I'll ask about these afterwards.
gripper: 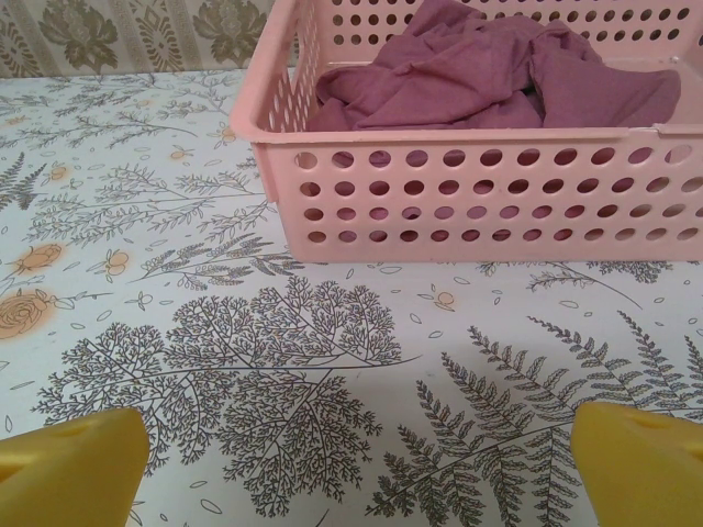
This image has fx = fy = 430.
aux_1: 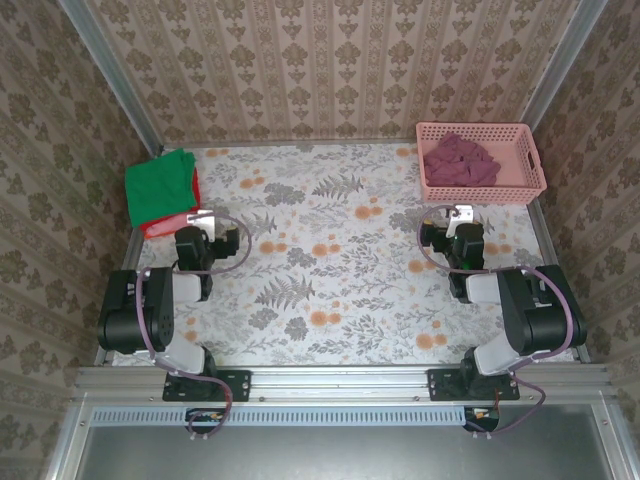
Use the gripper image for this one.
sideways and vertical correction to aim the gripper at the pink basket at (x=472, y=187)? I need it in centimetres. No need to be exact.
5 to the right; 2 up
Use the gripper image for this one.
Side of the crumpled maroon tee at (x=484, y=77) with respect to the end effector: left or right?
right
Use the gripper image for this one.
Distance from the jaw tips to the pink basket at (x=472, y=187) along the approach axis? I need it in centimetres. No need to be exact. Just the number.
11
